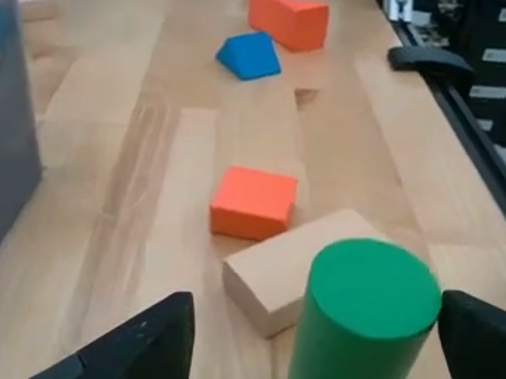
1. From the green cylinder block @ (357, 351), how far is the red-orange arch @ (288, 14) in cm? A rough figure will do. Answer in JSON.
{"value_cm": 29}
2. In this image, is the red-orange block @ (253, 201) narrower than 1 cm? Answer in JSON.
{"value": false}
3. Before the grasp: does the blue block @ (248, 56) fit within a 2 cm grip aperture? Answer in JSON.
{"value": false}
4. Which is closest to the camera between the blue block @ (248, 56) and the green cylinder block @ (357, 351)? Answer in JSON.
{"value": "green cylinder block"}
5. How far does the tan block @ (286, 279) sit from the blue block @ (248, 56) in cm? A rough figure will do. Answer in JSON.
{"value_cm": 19}
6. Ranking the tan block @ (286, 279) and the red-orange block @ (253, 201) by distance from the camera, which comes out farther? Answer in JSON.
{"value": "red-orange block"}
